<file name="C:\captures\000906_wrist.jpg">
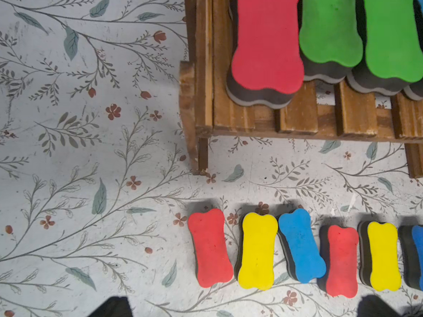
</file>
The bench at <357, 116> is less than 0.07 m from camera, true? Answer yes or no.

No

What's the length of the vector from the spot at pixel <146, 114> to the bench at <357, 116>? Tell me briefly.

roughly 0.222 m

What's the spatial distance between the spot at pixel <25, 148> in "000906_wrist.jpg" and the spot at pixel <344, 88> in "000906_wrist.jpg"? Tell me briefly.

Roughly 0.303 m.

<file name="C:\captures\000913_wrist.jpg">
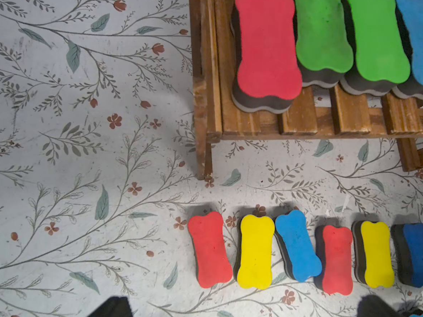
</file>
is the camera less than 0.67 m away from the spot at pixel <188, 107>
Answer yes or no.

Yes

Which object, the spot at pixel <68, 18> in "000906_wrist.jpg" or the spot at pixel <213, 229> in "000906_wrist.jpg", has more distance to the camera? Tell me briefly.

The spot at pixel <68, 18> in "000906_wrist.jpg" is the farther one.

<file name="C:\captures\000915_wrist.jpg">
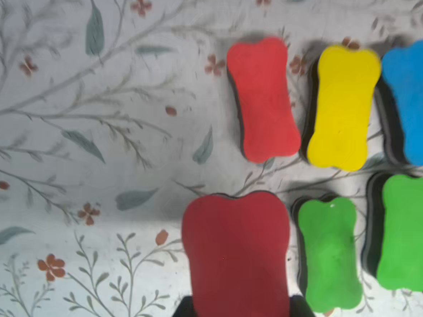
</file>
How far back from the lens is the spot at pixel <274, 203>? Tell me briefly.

Maybe 0.080 m.

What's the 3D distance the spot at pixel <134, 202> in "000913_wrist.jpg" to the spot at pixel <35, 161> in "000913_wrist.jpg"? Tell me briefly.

Best guess: 0.110 m.

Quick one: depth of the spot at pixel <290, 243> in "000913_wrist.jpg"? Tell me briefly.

0.257 m, roughly.

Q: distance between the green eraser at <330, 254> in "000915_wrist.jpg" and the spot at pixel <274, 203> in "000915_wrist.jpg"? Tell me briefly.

About 0.100 m apart.

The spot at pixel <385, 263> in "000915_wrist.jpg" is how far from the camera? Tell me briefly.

Somewhere near 0.144 m.

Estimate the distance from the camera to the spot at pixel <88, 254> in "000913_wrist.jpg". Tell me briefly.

Its depth is about 0.262 m.

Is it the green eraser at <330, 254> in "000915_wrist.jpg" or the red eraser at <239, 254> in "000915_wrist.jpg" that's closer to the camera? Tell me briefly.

The red eraser is in front.

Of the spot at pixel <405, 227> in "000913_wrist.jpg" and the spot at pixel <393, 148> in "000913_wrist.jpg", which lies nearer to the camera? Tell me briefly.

The spot at pixel <405, 227> in "000913_wrist.jpg".

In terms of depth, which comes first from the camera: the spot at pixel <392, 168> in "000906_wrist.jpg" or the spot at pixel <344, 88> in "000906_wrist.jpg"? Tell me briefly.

The spot at pixel <344, 88> in "000906_wrist.jpg" is closest.

